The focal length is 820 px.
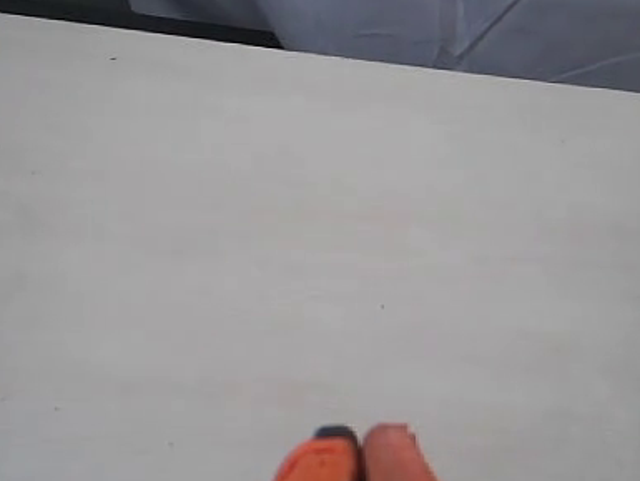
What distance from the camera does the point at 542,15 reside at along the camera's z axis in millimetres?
782

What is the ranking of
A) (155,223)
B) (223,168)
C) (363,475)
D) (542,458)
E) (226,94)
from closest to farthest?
(363,475) → (542,458) → (155,223) → (223,168) → (226,94)

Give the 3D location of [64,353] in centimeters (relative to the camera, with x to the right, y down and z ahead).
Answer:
(-14.4, 6.4, 46.7)

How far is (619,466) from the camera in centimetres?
43.7

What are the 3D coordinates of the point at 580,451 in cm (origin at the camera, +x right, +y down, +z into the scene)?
(14.3, 11.6, 44.2)

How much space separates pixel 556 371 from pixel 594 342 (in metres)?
0.037

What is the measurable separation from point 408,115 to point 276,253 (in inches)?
7.09

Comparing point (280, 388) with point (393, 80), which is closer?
point (280, 388)

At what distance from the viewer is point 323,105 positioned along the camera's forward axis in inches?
25.17

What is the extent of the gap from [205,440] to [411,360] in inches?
5.02

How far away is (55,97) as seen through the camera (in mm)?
624

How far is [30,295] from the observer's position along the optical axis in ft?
1.622

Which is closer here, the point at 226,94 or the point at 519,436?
the point at 519,436

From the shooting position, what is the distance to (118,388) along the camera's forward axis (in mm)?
454

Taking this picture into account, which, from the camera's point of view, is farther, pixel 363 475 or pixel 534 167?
pixel 534 167

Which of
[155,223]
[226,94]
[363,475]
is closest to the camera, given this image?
[363,475]

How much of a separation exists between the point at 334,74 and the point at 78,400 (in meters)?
0.345

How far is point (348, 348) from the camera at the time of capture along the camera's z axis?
1.576ft

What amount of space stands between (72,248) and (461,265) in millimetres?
248

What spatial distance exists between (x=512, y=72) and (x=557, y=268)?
0.354m

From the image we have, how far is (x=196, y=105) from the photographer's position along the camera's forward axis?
24.76 inches

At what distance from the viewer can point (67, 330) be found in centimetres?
47.8

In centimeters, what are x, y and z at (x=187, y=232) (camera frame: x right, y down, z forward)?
(-8.6, -0.5, 53.7)
